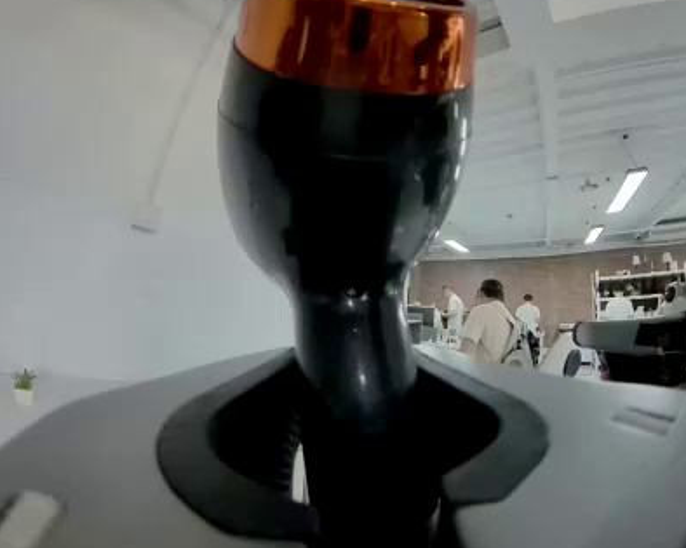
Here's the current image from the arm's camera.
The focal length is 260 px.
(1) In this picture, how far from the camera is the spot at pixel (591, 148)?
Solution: It's about 157.3 cm away.
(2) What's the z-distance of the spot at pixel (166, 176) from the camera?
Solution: Approximately 81.2 cm.
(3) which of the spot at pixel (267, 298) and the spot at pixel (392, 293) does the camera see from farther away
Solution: The spot at pixel (267, 298) is the more distant one.
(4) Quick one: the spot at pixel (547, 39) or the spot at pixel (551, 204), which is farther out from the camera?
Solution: The spot at pixel (551, 204), I'd say.
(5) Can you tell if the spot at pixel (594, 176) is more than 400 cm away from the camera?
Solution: No.
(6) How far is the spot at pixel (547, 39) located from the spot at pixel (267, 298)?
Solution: Close to 198.2 cm.
